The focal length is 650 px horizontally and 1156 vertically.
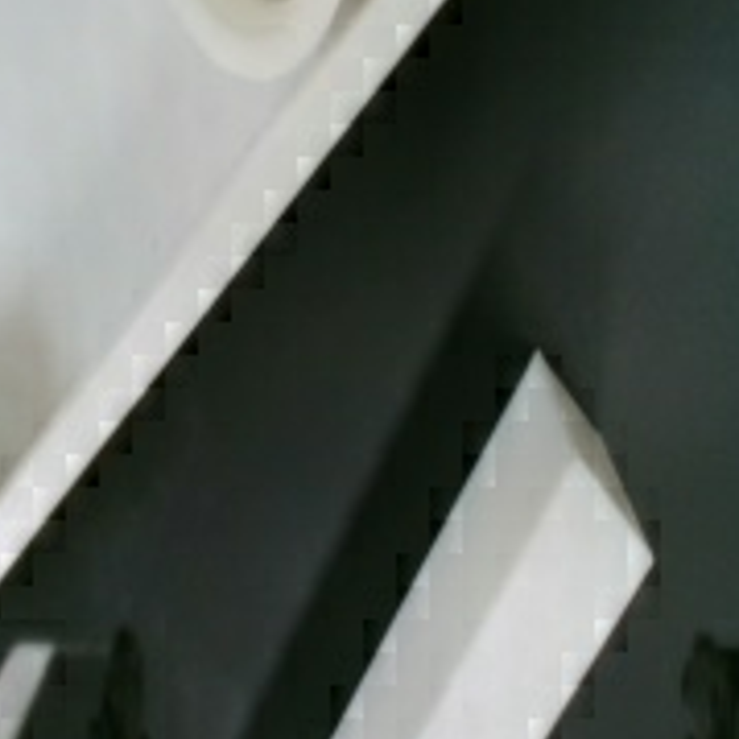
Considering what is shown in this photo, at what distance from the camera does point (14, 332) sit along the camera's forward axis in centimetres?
14.4

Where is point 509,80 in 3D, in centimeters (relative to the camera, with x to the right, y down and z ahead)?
(2.9, -3.3, 13.3)

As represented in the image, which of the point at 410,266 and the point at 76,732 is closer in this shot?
the point at 76,732

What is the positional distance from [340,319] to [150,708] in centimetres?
7.6

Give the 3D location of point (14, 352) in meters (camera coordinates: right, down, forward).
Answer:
(-0.078, -0.002, 0.145)

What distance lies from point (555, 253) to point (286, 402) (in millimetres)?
62

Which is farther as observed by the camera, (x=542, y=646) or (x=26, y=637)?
(x=26, y=637)

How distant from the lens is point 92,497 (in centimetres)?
15.3

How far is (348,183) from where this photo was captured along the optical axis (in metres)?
0.137

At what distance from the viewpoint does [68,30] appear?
130mm

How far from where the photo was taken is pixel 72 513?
0.503ft

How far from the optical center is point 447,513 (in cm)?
15.4

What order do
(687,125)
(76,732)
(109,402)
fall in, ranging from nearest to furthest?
(76,732), (109,402), (687,125)

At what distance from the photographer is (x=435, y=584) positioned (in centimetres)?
14.9

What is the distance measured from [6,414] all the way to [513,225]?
0.379 ft

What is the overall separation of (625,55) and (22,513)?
127mm

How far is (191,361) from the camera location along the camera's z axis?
0.146m

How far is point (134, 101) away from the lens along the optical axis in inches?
5.24

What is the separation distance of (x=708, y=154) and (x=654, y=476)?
0.043m

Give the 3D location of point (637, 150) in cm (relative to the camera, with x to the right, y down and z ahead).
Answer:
(5.6, -2.6, 13.6)

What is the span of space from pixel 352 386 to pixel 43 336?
0.068 meters

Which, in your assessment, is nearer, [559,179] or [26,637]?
[559,179]

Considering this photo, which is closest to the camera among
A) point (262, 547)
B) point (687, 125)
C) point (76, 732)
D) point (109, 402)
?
point (76, 732)
